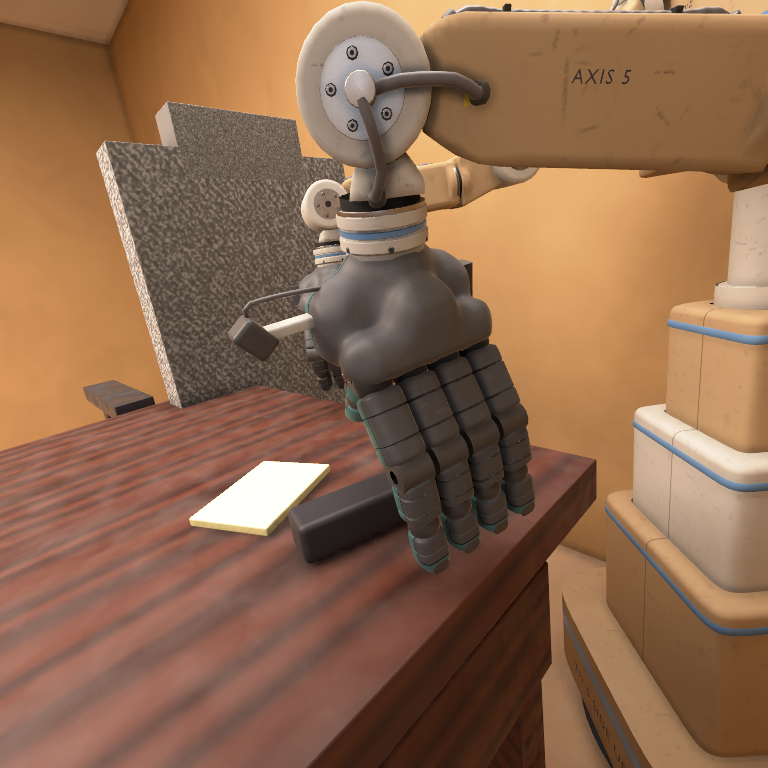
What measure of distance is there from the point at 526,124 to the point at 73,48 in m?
3.930

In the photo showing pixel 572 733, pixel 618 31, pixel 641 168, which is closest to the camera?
pixel 618 31

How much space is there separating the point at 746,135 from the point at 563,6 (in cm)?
109.7

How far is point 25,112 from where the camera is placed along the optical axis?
2637 mm

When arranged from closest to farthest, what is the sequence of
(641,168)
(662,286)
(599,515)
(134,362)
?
(641,168) < (662,286) < (599,515) < (134,362)

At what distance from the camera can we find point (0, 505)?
0.554 meters

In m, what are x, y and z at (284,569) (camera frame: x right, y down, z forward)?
(-0.084, 0.157, 0.352)

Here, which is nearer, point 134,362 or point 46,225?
point 46,225

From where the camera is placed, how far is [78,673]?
28.1cm

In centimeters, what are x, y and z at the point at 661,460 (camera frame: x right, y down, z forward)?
(47.5, 13.1, 71.2)

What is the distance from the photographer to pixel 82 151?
2.854 metres

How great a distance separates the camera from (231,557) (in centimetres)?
37.8

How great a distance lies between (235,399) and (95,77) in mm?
3342

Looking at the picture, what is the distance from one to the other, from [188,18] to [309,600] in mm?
2841

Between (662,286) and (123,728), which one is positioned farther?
(662,286)

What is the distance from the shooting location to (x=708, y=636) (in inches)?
23.58

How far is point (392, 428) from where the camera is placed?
263mm

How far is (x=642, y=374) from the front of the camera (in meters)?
1.084

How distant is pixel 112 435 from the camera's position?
0.782 metres

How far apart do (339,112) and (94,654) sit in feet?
1.268

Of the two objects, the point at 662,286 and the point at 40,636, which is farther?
the point at 662,286

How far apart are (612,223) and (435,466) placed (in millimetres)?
1030

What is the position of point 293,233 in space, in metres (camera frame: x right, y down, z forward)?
(-0.225, -0.375, 1.036)
